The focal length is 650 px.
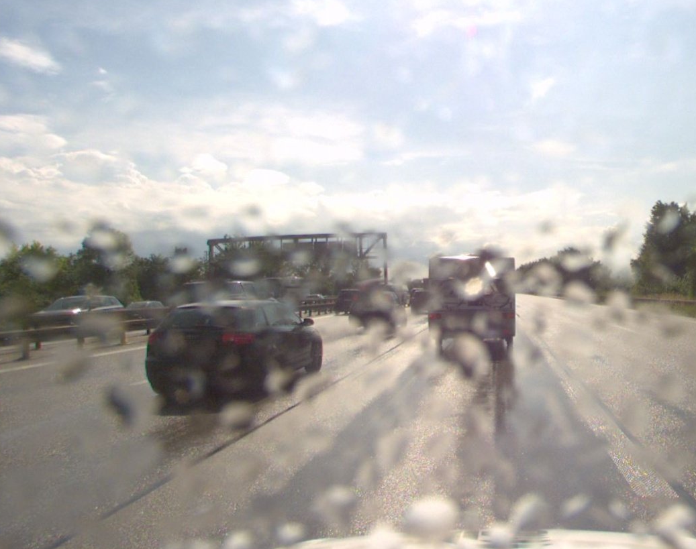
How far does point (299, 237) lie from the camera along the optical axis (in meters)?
77.2

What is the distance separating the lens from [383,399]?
366 inches

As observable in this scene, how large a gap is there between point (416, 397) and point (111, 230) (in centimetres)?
6681

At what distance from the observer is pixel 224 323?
9.61 meters

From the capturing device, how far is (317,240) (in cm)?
7667

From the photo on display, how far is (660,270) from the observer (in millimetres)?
50334

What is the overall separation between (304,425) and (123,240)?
68799 millimetres

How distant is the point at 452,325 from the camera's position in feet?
51.1

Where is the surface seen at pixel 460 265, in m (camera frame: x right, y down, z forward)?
(2.81, -0.22, 15.52)

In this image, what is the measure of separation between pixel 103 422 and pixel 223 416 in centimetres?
132

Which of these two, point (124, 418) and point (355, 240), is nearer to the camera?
point (124, 418)

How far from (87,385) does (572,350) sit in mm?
10047

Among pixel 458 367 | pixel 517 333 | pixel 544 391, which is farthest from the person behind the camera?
pixel 517 333

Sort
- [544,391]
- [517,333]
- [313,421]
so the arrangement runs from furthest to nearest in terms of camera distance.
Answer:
[517,333] > [544,391] > [313,421]

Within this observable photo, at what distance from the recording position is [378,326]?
23502mm

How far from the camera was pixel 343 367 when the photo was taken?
13030mm

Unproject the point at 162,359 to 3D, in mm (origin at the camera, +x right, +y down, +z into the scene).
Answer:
(-2398, 1152, 9587)

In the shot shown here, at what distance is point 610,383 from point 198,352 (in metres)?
6.06

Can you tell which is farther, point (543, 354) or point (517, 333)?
point (517, 333)

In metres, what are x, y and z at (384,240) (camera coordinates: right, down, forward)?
(4.74, -3.80, 75.13)

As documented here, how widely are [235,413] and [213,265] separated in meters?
71.5

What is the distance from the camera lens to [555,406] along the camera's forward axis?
784cm

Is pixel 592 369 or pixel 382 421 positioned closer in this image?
pixel 382 421
